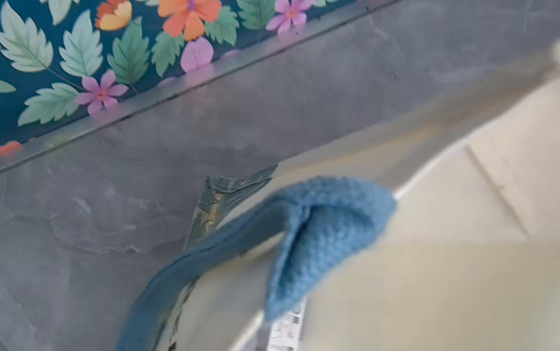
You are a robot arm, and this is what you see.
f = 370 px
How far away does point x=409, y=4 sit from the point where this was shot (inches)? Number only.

20

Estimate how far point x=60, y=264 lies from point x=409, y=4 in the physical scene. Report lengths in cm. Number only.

49

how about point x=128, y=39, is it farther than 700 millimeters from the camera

no

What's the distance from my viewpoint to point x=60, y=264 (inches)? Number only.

13

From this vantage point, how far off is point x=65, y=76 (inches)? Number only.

14

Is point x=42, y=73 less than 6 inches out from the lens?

no

